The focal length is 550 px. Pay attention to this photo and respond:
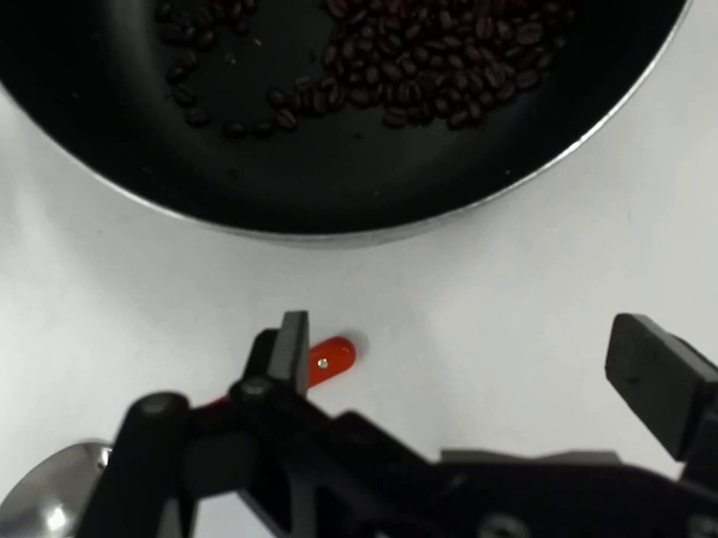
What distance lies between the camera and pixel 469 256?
0.28 meters

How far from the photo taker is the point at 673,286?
0.28 meters

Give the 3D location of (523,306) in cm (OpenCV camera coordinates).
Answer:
(8.3, 1.9, 27.6)

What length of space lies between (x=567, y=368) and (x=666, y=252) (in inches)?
3.03

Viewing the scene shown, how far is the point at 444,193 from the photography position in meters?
0.27

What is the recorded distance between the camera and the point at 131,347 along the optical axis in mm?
287

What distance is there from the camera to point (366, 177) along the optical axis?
0.28 m

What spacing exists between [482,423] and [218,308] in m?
0.15

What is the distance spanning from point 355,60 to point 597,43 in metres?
0.11

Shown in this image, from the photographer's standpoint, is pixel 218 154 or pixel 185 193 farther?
pixel 218 154

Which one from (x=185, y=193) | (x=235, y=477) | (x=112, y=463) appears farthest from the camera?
(x=185, y=193)

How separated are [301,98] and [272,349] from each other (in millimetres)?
183

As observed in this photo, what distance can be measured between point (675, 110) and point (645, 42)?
0.09m

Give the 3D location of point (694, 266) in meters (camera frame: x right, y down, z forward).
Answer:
(0.167, -0.001, 0.276)

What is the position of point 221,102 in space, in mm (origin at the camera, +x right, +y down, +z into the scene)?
(-72, -87, 285)

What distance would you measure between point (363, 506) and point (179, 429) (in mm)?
37

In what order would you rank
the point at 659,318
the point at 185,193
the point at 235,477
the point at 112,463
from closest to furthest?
the point at 112,463 → the point at 235,477 → the point at 185,193 → the point at 659,318

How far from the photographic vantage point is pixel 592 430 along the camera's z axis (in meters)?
0.27

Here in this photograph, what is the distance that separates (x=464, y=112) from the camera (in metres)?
0.28

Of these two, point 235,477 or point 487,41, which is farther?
point 487,41

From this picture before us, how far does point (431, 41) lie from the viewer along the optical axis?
0.905ft

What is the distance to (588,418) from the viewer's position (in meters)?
0.27
